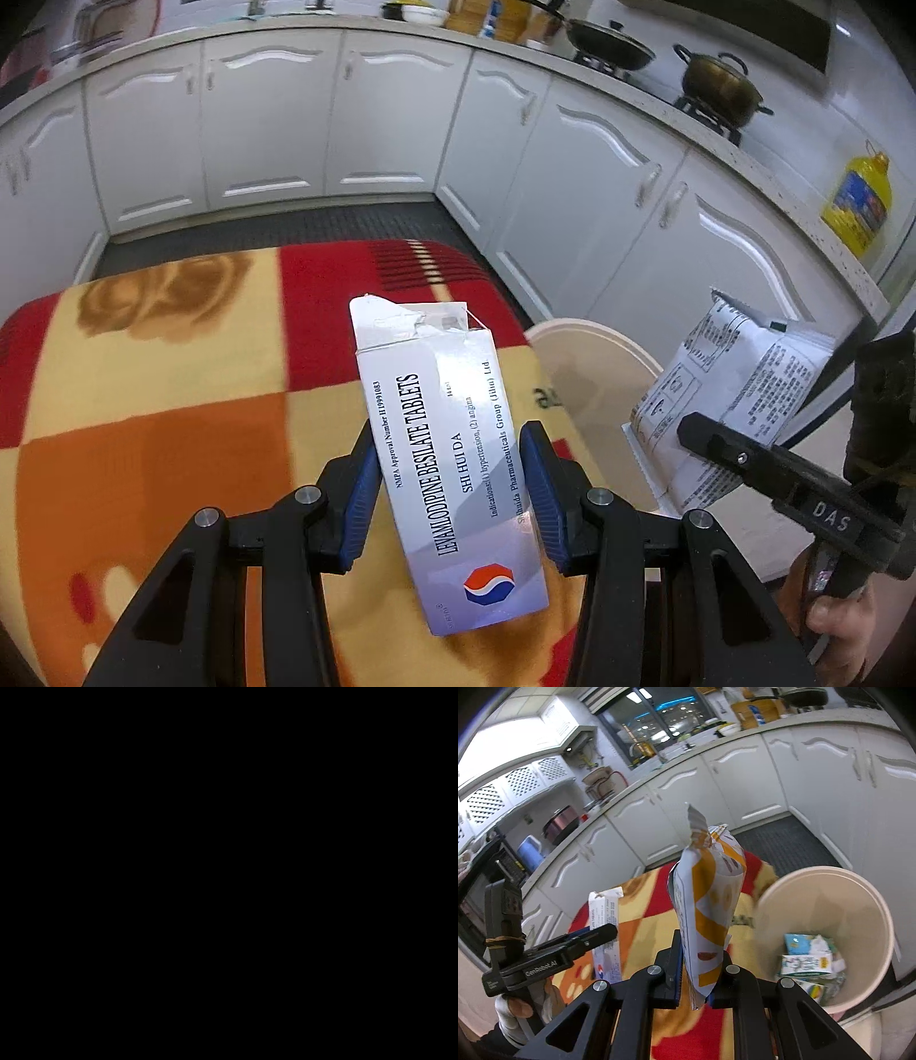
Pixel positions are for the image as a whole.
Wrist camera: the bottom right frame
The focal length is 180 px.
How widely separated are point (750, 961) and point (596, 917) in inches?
7.49

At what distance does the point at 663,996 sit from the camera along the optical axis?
64mm

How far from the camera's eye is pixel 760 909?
29.1 cm

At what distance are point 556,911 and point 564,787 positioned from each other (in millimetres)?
1309

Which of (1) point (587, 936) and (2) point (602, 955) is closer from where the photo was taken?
(1) point (587, 936)

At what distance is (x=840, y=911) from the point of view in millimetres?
286

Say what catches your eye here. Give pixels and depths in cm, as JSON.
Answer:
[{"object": "thin snack bag", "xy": [708, 905], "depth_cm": 5.2}, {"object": "beige bin", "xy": [827, 888], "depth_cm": 28.0}]

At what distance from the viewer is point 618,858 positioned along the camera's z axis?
1349mm

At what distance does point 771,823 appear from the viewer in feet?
4.061

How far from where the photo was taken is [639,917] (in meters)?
0.338

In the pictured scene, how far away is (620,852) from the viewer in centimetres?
137.6

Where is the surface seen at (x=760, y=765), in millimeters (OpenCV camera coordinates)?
(512, -885, 938)

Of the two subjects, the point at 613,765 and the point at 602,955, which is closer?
the point at 602,955

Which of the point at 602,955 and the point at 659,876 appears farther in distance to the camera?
the point at 659,876

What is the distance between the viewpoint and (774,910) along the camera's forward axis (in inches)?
12.51

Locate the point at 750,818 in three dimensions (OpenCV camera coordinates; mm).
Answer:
(488, -571, 1251)

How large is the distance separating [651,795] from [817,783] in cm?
111.0

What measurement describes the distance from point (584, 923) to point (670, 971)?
507 millimetres
